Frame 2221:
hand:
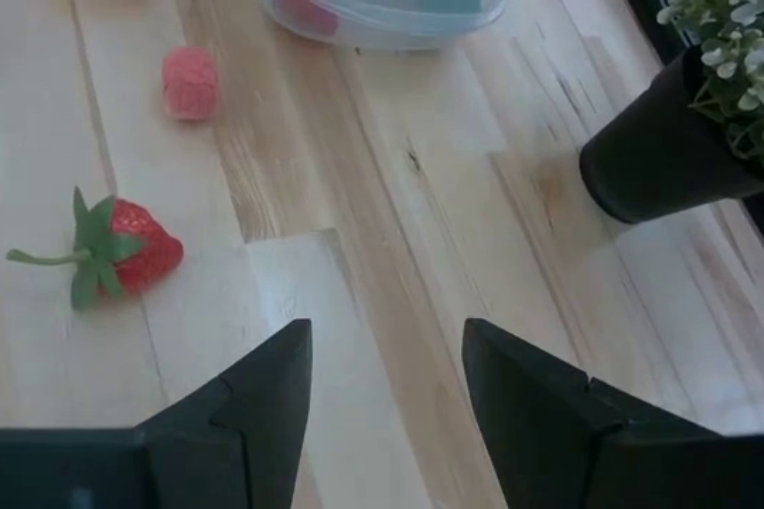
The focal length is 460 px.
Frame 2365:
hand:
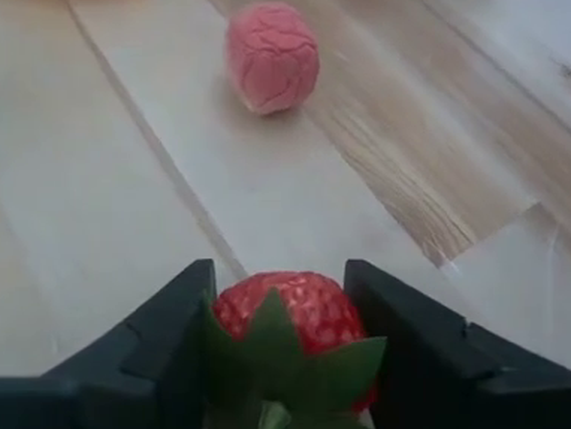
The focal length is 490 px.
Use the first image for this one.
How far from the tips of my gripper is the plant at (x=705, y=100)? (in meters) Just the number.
0.213

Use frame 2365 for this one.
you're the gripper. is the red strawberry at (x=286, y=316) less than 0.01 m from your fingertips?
No

